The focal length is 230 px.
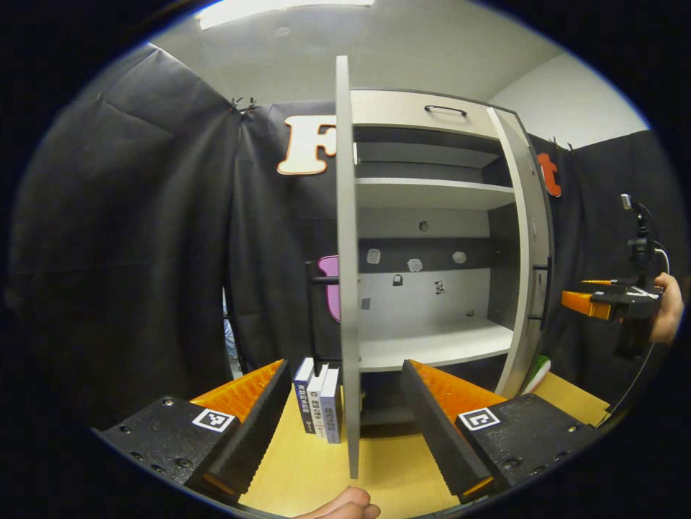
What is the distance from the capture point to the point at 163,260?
41.5 centimetres

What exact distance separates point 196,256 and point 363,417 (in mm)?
652

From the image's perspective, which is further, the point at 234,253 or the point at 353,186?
the point at 234,253

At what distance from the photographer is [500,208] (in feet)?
1.982

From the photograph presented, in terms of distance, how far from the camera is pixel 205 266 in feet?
1.912

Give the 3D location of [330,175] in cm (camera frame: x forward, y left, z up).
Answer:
(73.8, 5.3, 32.5)

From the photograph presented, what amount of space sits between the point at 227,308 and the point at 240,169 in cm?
57.1

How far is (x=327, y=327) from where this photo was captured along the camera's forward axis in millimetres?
781

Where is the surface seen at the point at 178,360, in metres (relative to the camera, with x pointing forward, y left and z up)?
(0.413, 0.423, -0.284)

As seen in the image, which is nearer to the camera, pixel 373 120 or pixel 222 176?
pixel 373 120

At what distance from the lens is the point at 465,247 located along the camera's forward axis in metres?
0.697

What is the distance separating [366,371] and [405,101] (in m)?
0.704

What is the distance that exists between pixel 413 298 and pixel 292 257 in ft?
1.395

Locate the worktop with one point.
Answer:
[391,468]

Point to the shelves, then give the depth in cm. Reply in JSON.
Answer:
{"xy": [437, 344], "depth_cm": 53.2}

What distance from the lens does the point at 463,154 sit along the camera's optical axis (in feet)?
1.865

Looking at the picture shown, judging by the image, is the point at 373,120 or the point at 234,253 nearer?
the point at 373,120

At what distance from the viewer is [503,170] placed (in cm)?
53.7

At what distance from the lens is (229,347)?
719mm

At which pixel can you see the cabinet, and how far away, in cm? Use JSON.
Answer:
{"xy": [434, 216], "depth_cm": 70.4}
